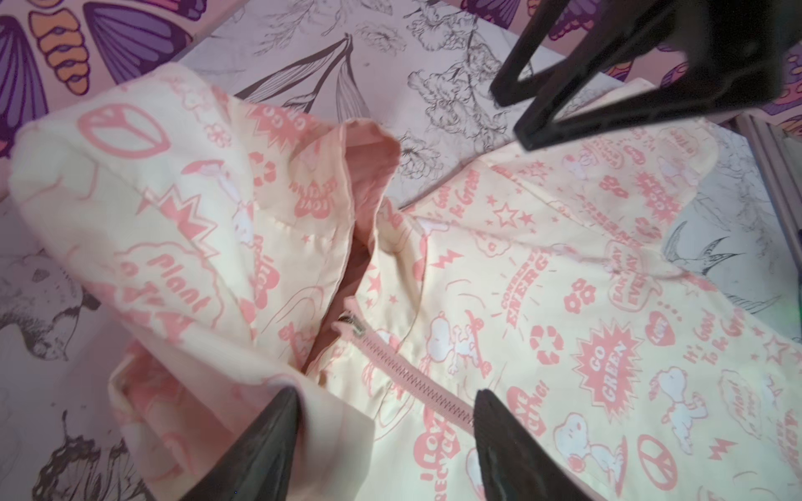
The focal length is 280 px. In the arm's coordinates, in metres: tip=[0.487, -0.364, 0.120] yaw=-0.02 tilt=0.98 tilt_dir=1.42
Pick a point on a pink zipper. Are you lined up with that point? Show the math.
Pink zipper: at (438, 399)
Where the gripper would land if lowered straight down: (363, 406)
Gap right in the picture ~ 0.052 m
Gap up in the picture ~ 0.004 m
Picture right, in the arm's axes = (cos(yaw), sin(yaw)) = (cos(-0.02), sin(-0.02)) = (1.000, -0.020)
Picture up, in the arm's axes = (-sin(yaw), cos(yaw)) = (0.020, 1.000)
Move = gap right * picture right + gap up * picture up = 0.052 * (1.000, -0.020) + 0.004 * (0.020, 1.000) = (0.052, 0.003) m
Goal = tip + move = (0.487, -0.364) + (0.052, 0.003) = (0.539, -0.361) m
Distance to move = sqrt(0.052**2 + 0.003**2) = 0.052 m
Lined up (within 0.02 m)? 0.052 >= 0.02, so no
